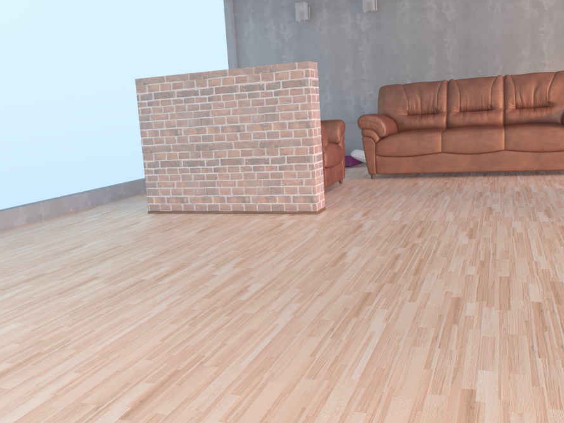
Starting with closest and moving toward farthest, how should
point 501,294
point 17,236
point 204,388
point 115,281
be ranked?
point 204,388, point 501,294, point 115,281, point 17,236

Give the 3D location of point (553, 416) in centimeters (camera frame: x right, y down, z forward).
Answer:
(61, 46, 130)

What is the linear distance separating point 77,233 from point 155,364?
7.88 feet

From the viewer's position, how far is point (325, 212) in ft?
13.3

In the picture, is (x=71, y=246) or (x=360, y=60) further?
(x=360, y=60)

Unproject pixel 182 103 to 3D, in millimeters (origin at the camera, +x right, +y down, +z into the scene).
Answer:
(-747, -812, 4217)

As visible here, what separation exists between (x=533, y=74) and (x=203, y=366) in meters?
5.36

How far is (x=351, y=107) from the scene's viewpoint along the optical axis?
745cm

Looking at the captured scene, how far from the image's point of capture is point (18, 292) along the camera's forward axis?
2.52 metres

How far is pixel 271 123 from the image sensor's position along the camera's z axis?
399cm

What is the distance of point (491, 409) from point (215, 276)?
1.49 m

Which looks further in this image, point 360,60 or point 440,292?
point 360,60

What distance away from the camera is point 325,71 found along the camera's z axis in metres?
7.48

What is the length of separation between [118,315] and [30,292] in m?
0.63

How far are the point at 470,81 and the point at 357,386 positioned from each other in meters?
5.21

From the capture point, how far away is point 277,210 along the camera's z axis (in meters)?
4.10

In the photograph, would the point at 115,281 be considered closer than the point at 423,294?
No

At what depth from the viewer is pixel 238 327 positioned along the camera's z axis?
6.37 ft

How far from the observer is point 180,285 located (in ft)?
8.15

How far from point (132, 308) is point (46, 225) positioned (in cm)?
239

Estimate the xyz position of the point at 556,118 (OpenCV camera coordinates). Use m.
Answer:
(2.70, -0.91, 5.62)

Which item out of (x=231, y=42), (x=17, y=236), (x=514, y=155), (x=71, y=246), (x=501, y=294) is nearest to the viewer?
(x=501, y=294)

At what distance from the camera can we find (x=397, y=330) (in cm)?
184
